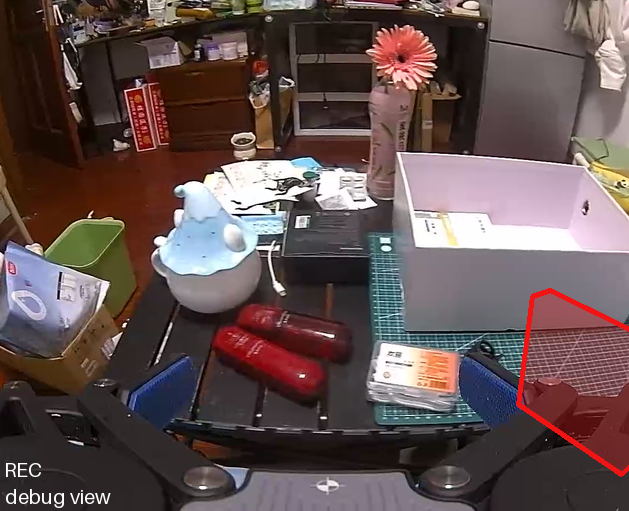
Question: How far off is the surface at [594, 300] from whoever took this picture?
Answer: The surface at [594, 300] has a depth from the camera of 15.1 in.

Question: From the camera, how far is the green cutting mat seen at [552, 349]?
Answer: The estimated depth of the green cutting mat seen at [552, 349] from the camera is 15.5 in.

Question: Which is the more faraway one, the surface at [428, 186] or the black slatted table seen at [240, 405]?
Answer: In terms of distance to the camera, between the surface at [428, 186] and the black slatted table seen at [240, 405] the larger belongs to the surface at [428, 186].

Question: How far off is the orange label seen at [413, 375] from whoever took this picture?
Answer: The distance between the camera and the orange label seen at [413, 375] comes out to 13.8 in.

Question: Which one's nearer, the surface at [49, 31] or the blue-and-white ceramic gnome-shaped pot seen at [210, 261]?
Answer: Between the surface at [49, 31] and the blue-and-white ceramic gnome-shaped pot seen at [210, 261], the one more in the foreground is the blue-and-white ceramic gnome-shaped pot seen at [210, 261].

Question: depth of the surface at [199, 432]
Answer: The camera sees the surface at [199, 432] at a depth of 14.0 in.

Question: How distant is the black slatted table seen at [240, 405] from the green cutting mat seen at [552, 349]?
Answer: Measured point to point, the green cutting mat seen at [552, 349] and the black slatted table seen at [240, 405] are 13.1 in apart.

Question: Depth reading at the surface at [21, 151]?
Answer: The depth at the surface at [21, 151] is 95.8 in.

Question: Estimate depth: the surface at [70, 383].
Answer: The surface at [70, 383] has a depth from the camera of 33.1 in.

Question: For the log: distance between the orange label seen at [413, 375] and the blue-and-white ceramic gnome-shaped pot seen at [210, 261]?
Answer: The distance from the orange label seen at [413, 375] to the blue-and-white ceramic gnome-shaped pot seen at [210, 261] is 9.0 in.

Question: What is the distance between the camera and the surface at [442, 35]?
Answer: The camera sees the surface at [442, 35] at a depth of 78.2 in.

